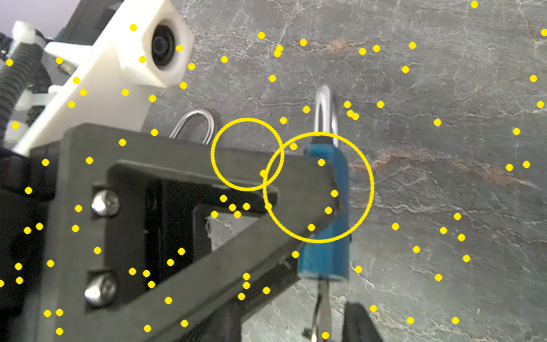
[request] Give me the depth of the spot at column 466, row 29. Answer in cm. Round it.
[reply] 28 cm
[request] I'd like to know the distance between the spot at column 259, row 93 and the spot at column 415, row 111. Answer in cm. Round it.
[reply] 14 cm
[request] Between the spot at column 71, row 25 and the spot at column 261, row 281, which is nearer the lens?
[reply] The spot at column 261, row 281
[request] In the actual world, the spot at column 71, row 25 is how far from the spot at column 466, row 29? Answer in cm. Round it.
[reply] 28 cm
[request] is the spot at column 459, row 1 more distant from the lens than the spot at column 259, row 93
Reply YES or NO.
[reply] NO
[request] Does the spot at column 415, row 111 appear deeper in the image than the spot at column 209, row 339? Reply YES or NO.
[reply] YES
